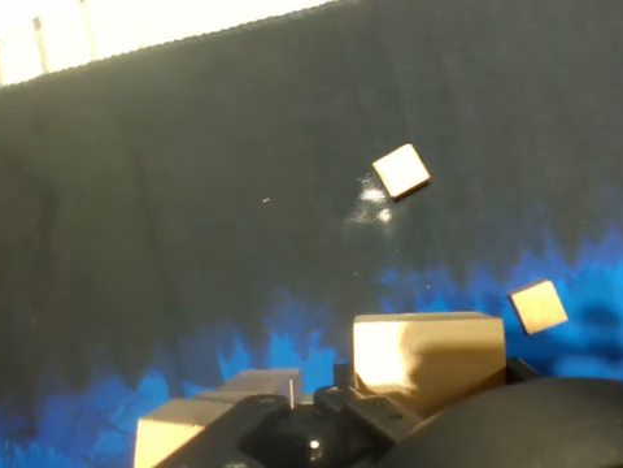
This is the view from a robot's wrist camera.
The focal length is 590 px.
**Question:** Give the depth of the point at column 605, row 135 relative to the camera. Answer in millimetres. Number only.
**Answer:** 445

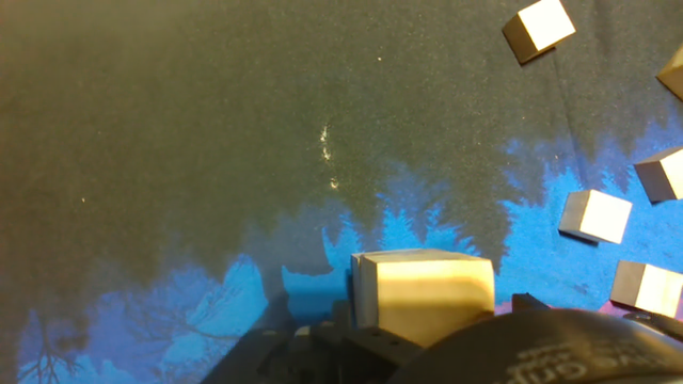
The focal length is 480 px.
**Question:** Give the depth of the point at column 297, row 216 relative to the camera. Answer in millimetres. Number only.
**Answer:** 339

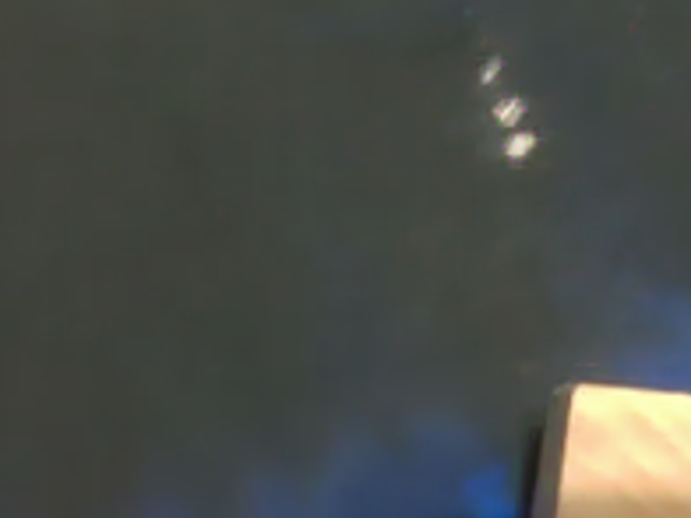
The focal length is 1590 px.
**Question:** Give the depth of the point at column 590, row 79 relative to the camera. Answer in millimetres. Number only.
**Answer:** 325

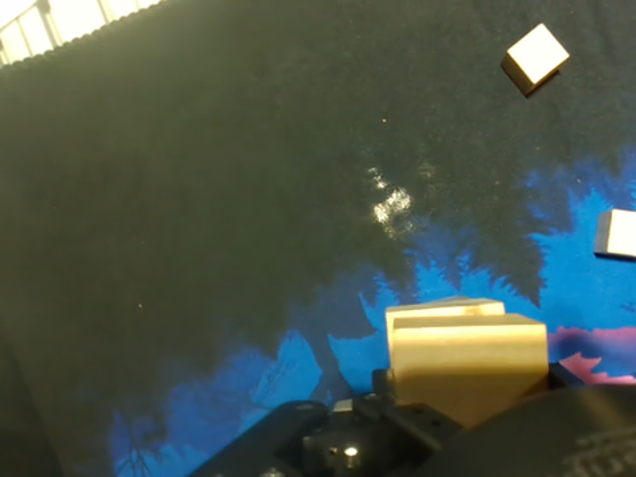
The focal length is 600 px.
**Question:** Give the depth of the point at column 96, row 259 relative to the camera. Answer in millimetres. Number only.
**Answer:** 463

